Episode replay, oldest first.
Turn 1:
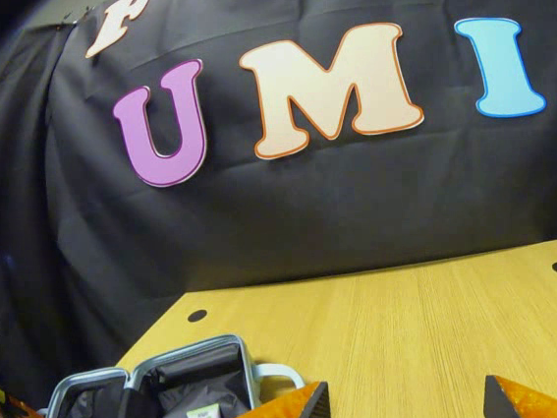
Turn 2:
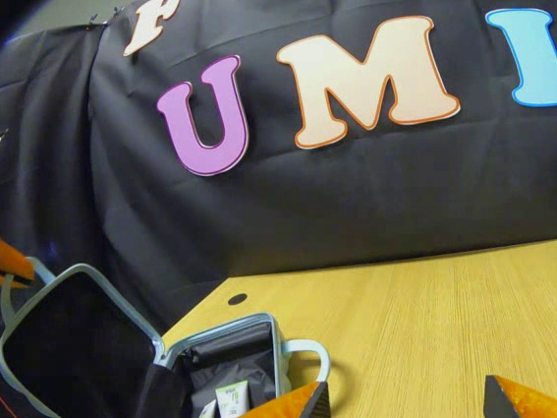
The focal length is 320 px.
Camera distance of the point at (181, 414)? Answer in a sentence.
The camera's distance to the point at (181, 414) comes out to 39.9 cm.
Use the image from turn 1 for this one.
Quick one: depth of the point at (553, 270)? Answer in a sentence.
The point at (553, 270) has a depth from the camera of 44.2 cm.
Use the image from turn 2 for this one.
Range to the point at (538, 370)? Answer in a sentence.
The range from the camera to the point at (538, 370) is 23.7 cm.
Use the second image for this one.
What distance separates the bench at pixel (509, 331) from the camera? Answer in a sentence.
The range from the camera to the bench at pixel (509, 331) is 33.3 cm.
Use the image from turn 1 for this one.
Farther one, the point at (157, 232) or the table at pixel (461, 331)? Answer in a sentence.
Out of the point at (157, 232) and the table at pixel (461, 331), the one further from the camera is the point at (157, 232).
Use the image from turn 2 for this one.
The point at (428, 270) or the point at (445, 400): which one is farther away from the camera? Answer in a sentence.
When the point at (428, 270) and the point at (445, 400) are compared by camera distance, the farther is the point at (428, 270).
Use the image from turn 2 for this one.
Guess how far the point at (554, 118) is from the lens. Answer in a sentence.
The picture puts the point at (554, 118) at a depth of 45.1 cm.
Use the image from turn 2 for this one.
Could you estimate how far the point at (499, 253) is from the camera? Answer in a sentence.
Judging by eye, the point at (499, 253) is 56.3 cm from the camera.
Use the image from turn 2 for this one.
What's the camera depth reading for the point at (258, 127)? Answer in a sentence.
In camera coordinates, the point at (258, 127) has a depth of 75.0 cm.
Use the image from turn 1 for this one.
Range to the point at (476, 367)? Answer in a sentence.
The point at (476, 367) lies at roughly 31.3 cm from the camera.
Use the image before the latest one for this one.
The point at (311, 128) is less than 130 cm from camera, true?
yep
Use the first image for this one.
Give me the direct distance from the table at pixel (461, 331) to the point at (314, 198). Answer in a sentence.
In the real scene, the table at pixel (461, 331) and the point at (314, 198) are separated by 43.7 cm, point to point.
